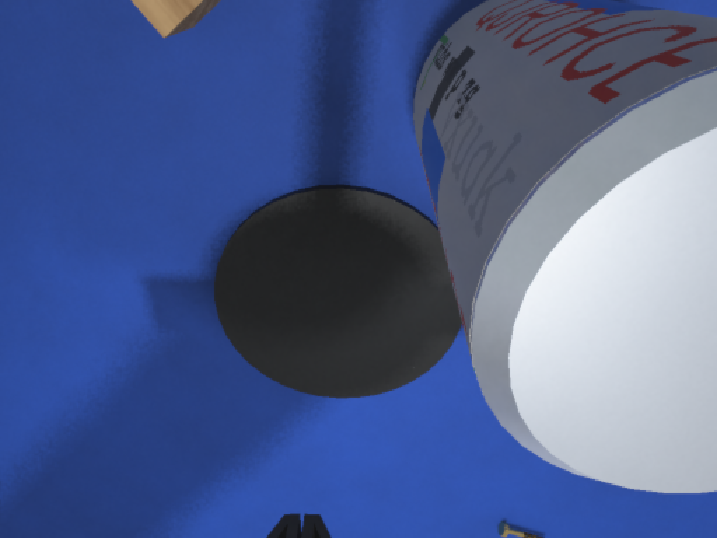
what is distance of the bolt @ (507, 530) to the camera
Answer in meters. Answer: 0.273 meters
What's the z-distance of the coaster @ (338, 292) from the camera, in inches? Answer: 8.0 inches
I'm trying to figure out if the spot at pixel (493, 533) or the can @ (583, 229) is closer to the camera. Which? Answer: The can @ (583, 229)
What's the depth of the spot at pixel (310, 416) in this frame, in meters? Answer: 0.243 meters
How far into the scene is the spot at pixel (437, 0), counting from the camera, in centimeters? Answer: 15.4 centimeters
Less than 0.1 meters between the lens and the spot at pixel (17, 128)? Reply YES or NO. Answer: NO
